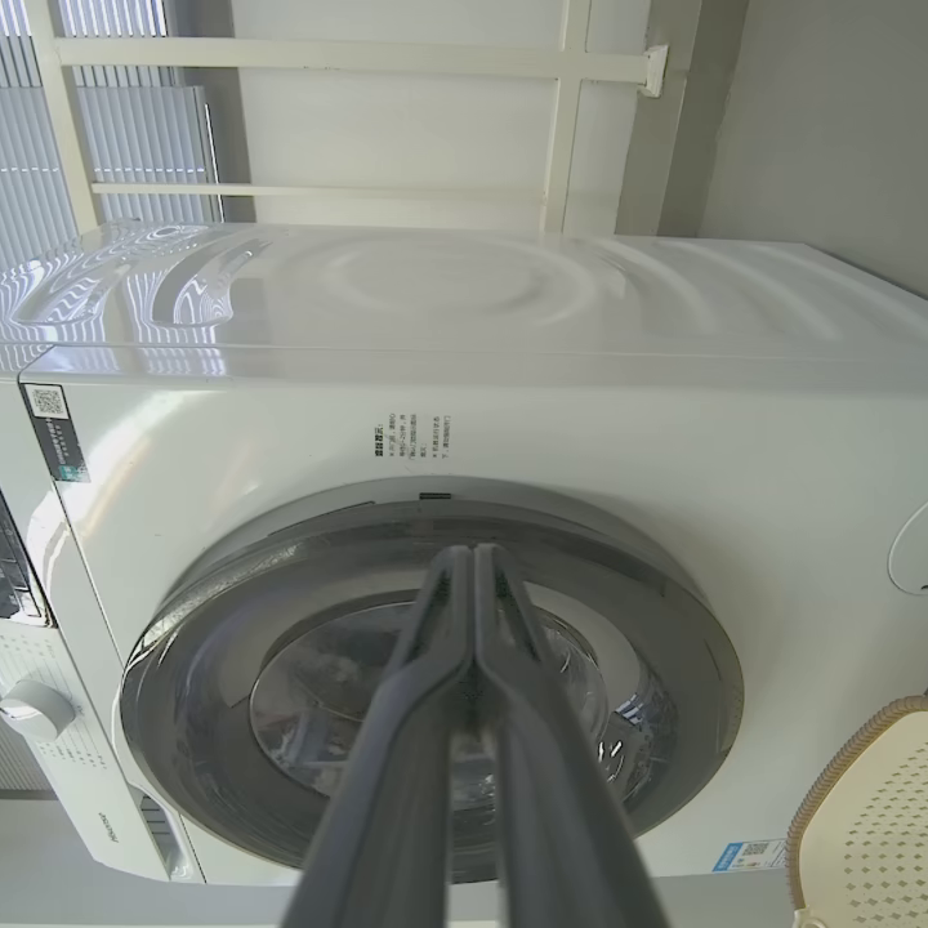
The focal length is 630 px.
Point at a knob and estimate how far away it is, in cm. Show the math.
Location: (38, 713)
Edges: (8, 692), (63, 729)
Span in pixels = √((63 − 8)² + (729 − 692)²) = 66 px
Physical span ≈ 5.3 cm
Distance from the camera = focal length × physical span / span in pixels = 630 × 5.3 / 66 = 50.6 cm
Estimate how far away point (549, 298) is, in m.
0.465
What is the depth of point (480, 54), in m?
0.837
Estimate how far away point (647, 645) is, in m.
0.388
